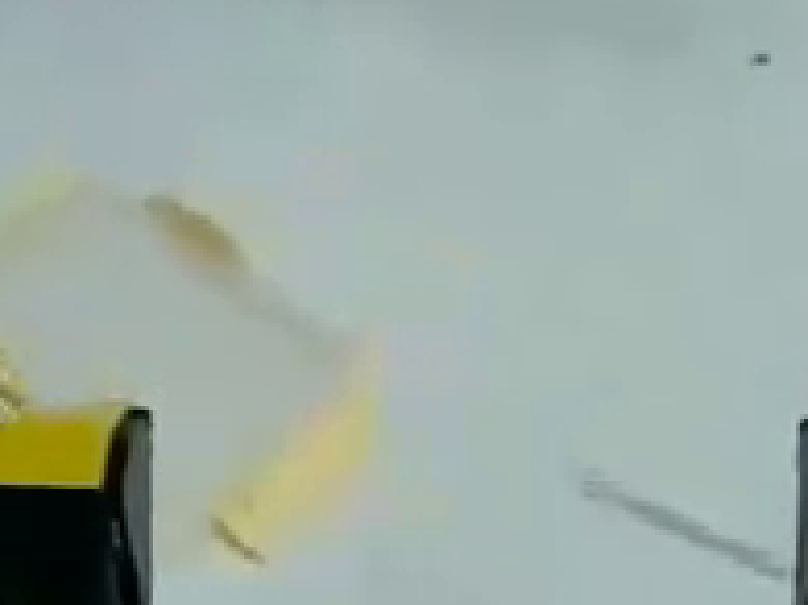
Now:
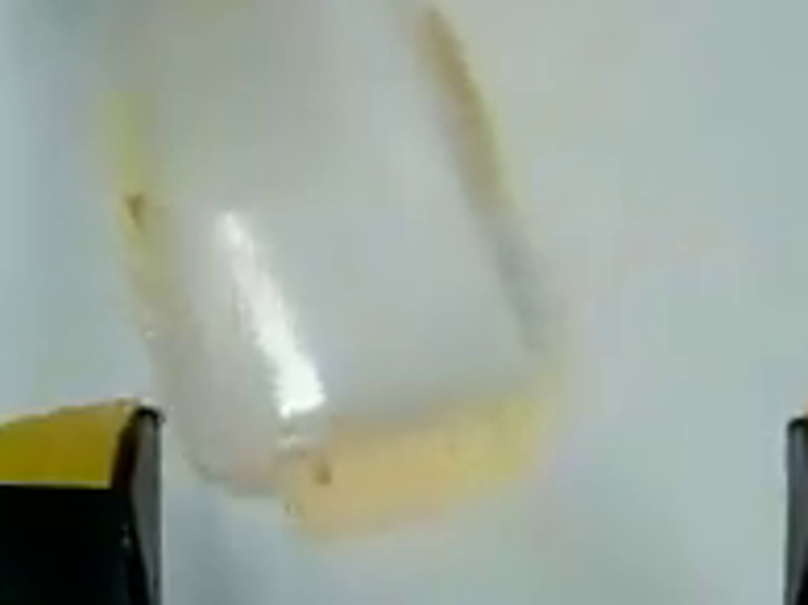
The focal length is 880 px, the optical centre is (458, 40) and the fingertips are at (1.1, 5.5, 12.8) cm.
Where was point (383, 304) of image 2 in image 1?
[231, 400]
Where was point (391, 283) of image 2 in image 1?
[230, 384]
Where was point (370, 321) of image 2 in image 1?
[228, 415]
